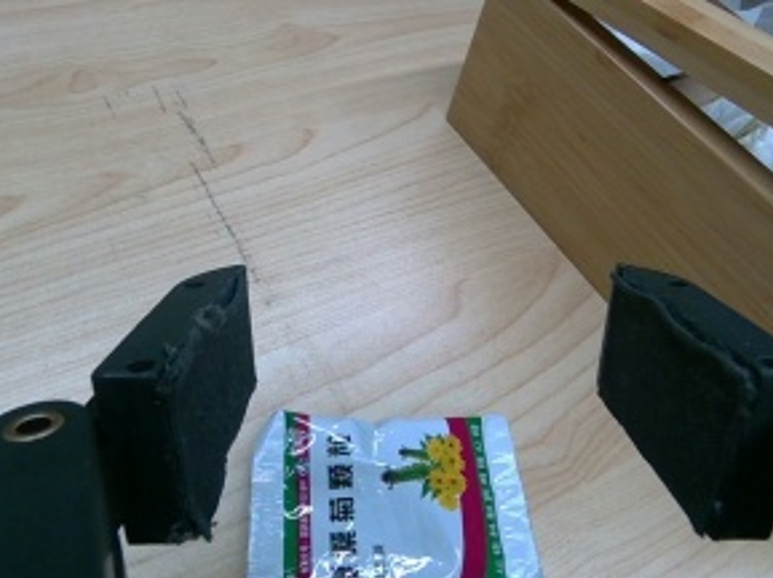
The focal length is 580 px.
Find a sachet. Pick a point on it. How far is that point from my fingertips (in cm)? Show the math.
Where the fingertips would meet: at (442, 331), depth ≈ 11.2 cm
Sachet: at (391, 533), depth ≈ 15.9 cm
Ahead = object depth − fingertip depth = 15.9 − 11.2 = 4.7 cm
Right of the fingertips ≈ -1.0 cm
Down from the fingertips ≈ 5.6 cm
Straight-line distance = √(ahead² + right² + down²) = √(4.7² + (-1.0)² + 5.6²) = 7.4 cm
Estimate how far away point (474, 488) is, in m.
0.171
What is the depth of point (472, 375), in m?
0.201
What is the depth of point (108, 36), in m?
0.262
